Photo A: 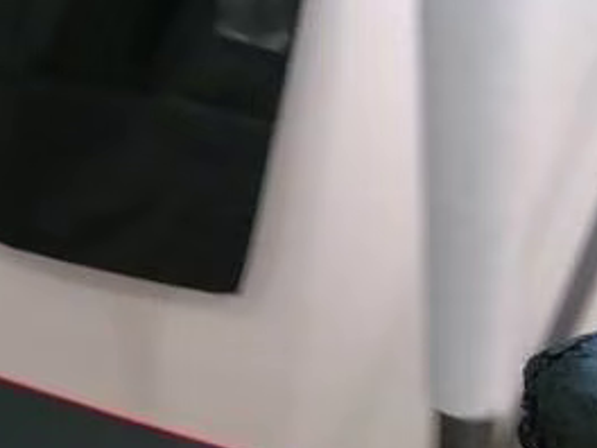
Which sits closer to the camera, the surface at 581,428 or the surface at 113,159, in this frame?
the surface at 581,428
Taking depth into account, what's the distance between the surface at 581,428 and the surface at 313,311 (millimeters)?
848 mm
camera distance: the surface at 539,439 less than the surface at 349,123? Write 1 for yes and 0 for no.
1
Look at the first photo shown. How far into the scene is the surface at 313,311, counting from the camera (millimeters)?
936 mm
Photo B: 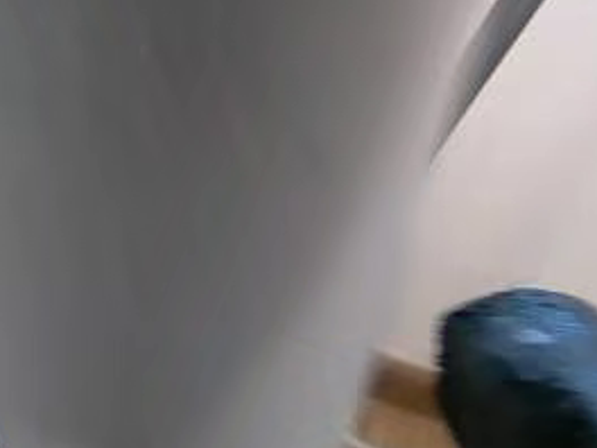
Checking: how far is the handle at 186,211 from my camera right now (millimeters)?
57 mm
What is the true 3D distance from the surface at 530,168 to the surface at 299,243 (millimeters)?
660 mm
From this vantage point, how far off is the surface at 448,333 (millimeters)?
85 mm
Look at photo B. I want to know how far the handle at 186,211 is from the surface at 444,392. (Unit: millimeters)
39 mm
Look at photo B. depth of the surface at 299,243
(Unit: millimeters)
60 mm
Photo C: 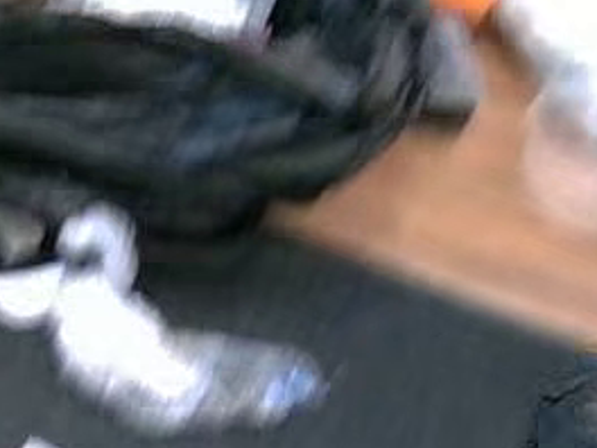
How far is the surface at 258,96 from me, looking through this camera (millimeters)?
624 mm
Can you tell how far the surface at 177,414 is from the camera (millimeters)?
621 mm
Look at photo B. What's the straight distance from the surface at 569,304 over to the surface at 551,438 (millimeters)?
11 mm
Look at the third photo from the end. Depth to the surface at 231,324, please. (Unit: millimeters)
965 mm
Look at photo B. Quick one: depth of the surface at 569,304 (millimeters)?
79 mm
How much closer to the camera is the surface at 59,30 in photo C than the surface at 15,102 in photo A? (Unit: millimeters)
236 mm
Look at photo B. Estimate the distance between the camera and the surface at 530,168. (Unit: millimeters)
698 mm
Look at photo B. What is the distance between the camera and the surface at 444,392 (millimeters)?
87 mm
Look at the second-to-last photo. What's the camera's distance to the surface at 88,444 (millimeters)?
59 mm
